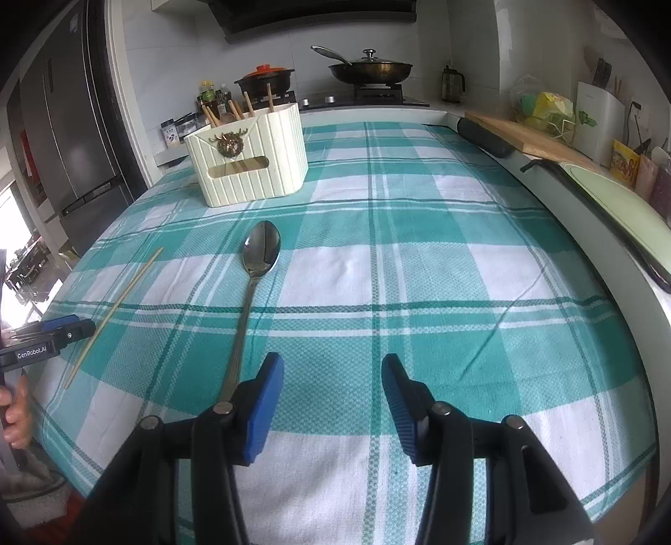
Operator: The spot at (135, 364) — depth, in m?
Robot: 0.176 metres.
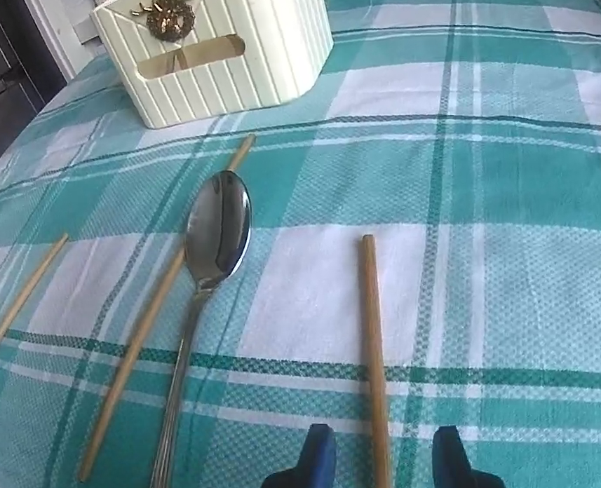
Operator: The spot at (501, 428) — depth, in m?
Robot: 0.132 metres.
